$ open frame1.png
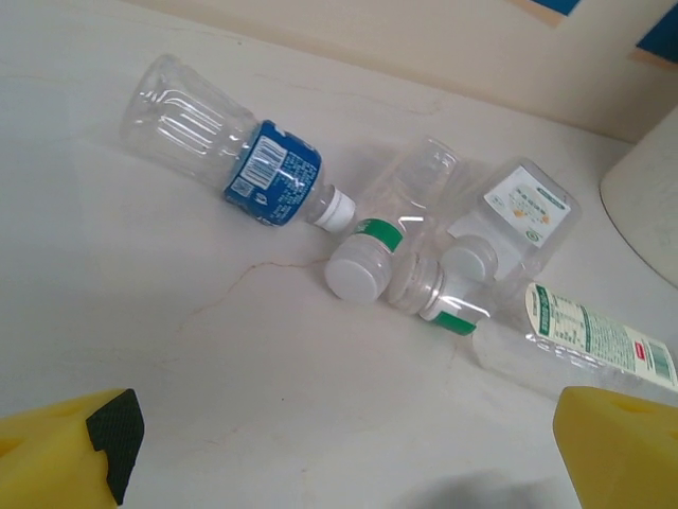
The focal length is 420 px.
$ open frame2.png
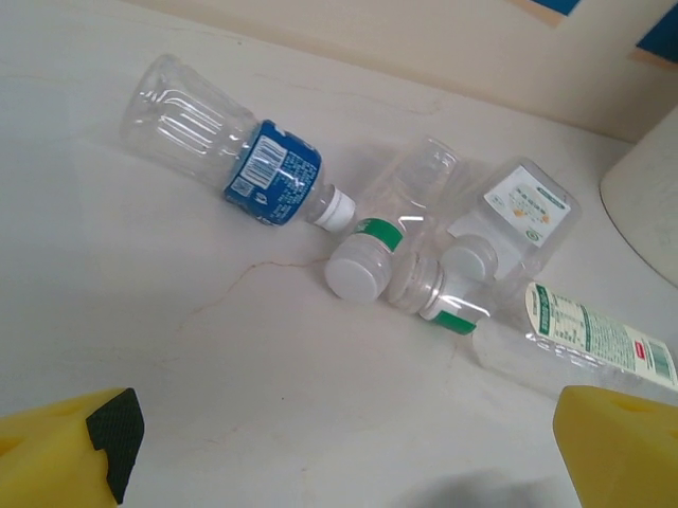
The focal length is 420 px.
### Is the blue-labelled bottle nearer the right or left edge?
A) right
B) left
B) left

